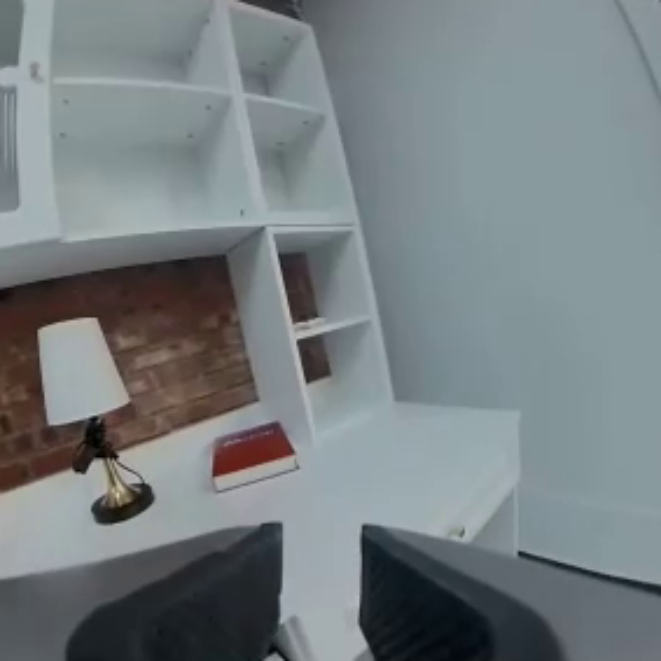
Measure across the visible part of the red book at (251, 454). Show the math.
Physical span ≈ 16.8 cm
Endpoints: (213, 466), (289, 444)
Span in pixels = sqrt((289 - 213)^2 + (466 - 444)^2) = 79 px
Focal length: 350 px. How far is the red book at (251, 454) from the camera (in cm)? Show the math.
Distance from the camera = focal length * physical span / span in pixels = 350 * 16.8 / 79 = 74.4 cm
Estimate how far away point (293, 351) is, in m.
0.791
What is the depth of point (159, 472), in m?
0.787
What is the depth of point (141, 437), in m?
0.861
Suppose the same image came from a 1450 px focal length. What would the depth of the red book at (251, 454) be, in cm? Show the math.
Distance from the camera = focal length * physical span / span in pixels = 1450 * 16.8 / 79 = 308.4 cm
